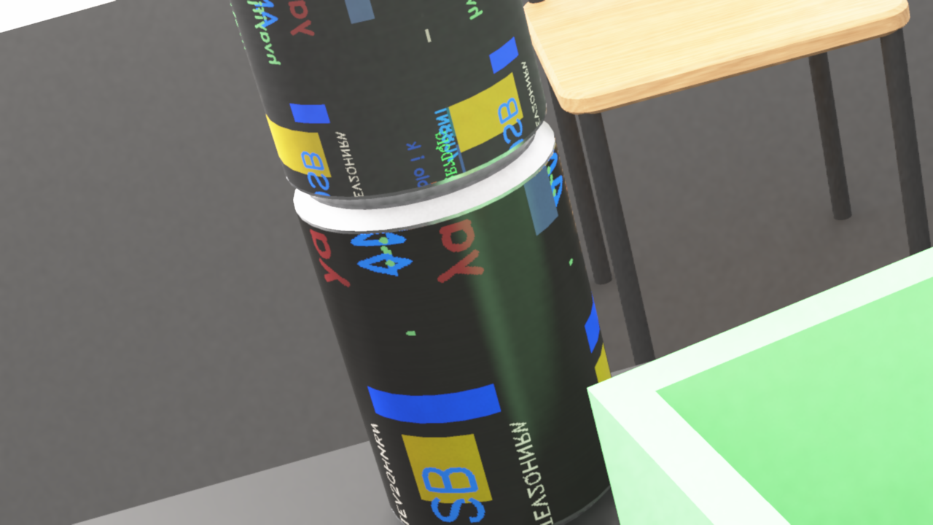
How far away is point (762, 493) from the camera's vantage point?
1.339 feet

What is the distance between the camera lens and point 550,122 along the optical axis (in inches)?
124.33

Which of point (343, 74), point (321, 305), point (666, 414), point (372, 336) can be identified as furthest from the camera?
point (321, 305)

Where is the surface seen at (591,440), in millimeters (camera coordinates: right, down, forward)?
(35, 50, 470)

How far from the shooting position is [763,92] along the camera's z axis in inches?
119.66

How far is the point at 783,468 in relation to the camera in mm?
407

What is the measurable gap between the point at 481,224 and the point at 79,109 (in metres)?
3.642

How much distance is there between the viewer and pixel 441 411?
451 mm

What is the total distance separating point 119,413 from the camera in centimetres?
254.9

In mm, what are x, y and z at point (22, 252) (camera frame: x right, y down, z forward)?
(-861, -19, 3222)

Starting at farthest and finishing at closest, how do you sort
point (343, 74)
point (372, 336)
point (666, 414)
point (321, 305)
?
point (321, 305), point (372, 336), point (343, 74), point (666, 414)

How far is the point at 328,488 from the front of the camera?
523mm

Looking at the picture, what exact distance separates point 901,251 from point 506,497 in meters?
2.046

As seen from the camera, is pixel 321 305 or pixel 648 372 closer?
pixel 648 372

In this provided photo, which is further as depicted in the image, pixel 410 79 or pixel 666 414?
pixel 410 79

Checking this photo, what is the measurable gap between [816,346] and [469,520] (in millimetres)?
120

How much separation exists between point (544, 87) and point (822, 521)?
115.84 inches

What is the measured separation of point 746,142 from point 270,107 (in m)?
2.499

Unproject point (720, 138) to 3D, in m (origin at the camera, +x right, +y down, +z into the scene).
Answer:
(0.445, -0.218, 2.910)

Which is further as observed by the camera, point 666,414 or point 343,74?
point 343,74

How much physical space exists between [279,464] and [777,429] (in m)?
1.947

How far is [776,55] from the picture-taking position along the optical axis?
1.996m

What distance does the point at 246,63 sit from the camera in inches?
154.98
